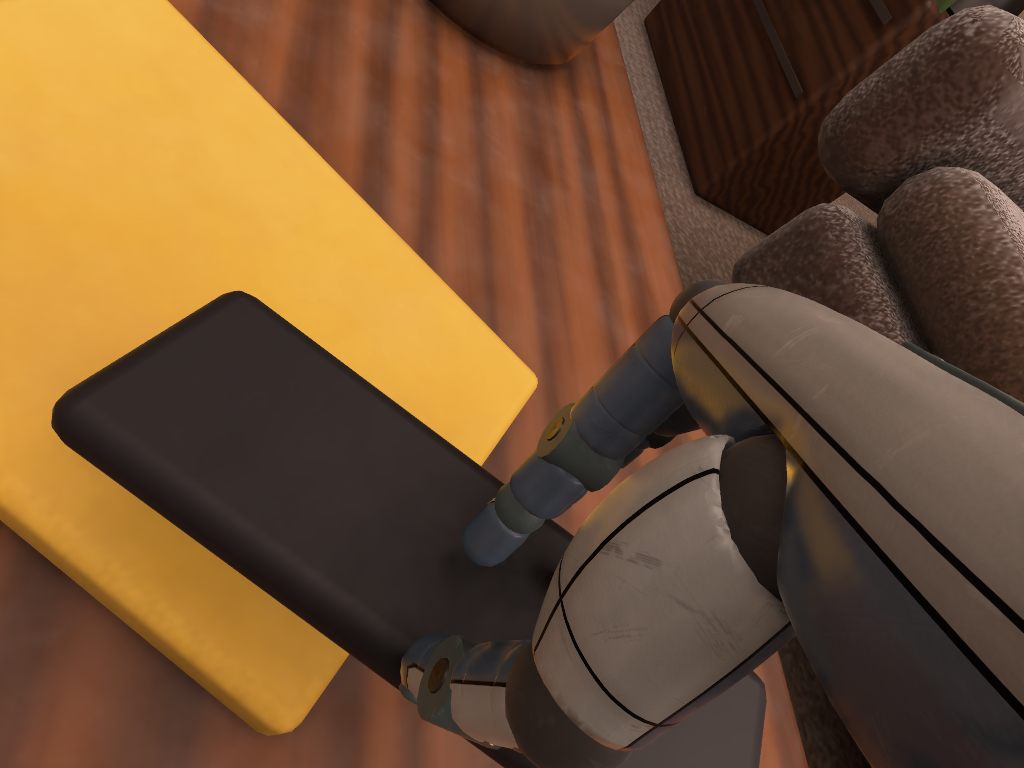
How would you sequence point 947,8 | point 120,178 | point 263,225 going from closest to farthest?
1. point 120,178
2. point 263,225
3. point 947,8

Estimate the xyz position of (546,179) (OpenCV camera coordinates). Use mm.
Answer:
(28, -168, 516)

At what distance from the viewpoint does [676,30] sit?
219.7 cm

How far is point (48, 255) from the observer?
0.236 metres

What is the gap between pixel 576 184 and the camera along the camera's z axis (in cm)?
54.1

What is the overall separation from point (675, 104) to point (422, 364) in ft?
6.935

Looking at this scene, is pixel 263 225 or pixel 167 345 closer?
pixel 167 345

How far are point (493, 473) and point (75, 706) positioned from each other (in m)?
0.205

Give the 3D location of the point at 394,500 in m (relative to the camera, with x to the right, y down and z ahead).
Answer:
(-0.034, 0.033, 0.180)

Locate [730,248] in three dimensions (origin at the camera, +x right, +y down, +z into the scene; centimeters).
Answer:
(67.9, -42.1, 195.9)

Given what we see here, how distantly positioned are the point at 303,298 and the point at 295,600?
6.73 inches

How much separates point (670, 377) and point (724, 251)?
1.938 meters

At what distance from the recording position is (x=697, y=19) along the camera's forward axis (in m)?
2.118

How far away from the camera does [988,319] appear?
0.882 metres

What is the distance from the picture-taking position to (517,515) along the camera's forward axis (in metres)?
0.155

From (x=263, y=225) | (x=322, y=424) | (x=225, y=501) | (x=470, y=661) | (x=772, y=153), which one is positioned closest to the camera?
(x=470, y=661)

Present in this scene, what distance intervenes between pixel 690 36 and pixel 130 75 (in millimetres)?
2248

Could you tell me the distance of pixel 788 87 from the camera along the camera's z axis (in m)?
1.747

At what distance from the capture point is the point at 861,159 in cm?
107.1

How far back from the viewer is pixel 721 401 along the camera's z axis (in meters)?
0.095

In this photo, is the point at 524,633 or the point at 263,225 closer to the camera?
the point at 524,633

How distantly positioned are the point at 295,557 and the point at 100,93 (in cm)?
24.5

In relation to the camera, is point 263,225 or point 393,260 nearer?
point 263,225
